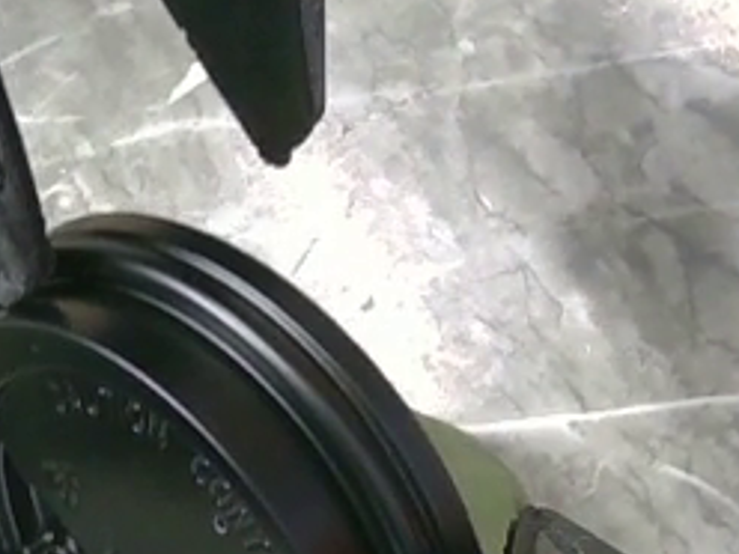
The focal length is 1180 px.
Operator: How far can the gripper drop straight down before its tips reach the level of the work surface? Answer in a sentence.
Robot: The drop is 13.1 cm.
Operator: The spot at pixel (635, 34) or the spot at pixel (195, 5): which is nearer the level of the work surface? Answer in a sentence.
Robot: The spot at pixel (635, 34) is lower.
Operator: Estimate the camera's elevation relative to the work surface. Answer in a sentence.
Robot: The camera is at 26.4 cm.
